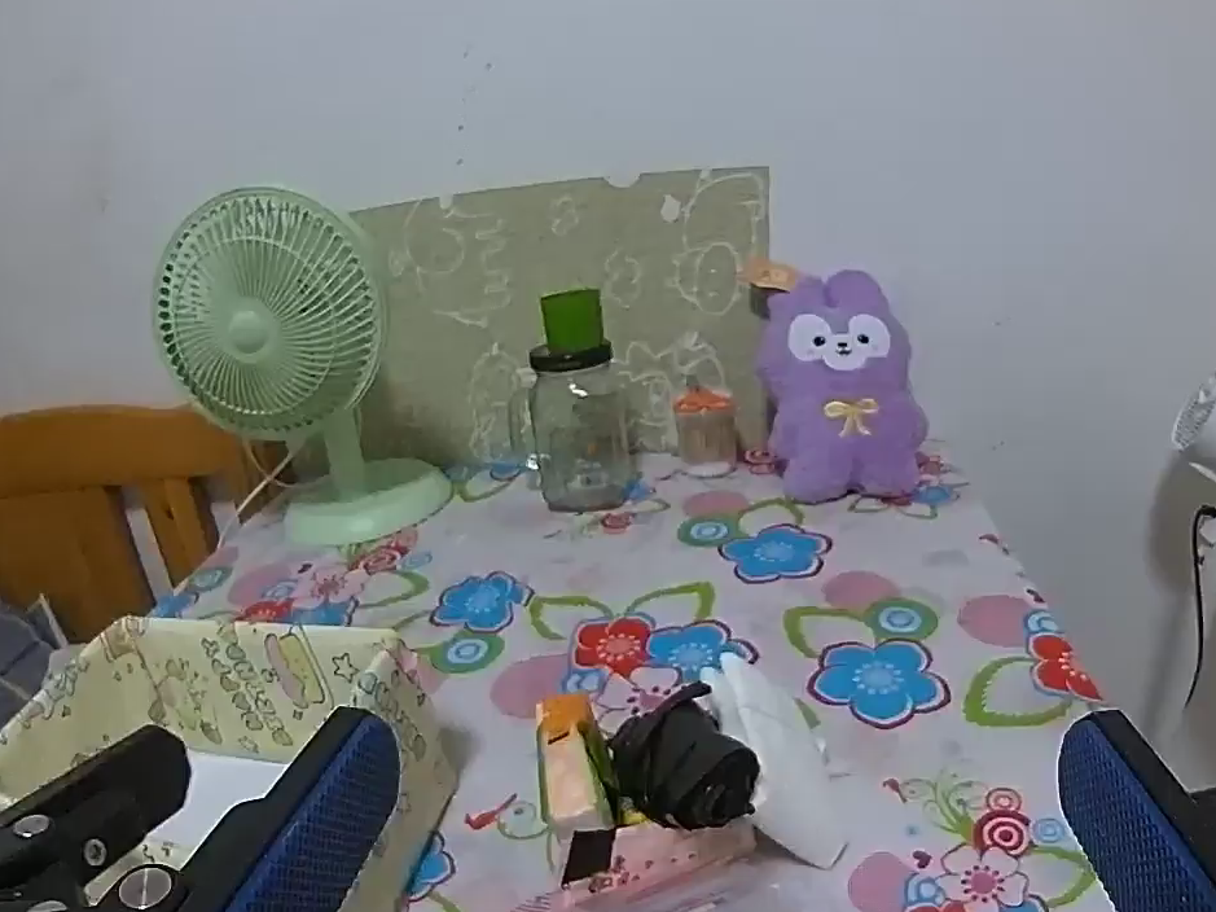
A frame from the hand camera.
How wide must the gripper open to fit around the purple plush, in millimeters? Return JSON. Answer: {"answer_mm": 121}
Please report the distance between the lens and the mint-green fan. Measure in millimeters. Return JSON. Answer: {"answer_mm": 541}
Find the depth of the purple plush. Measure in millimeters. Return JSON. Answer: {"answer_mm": 691}
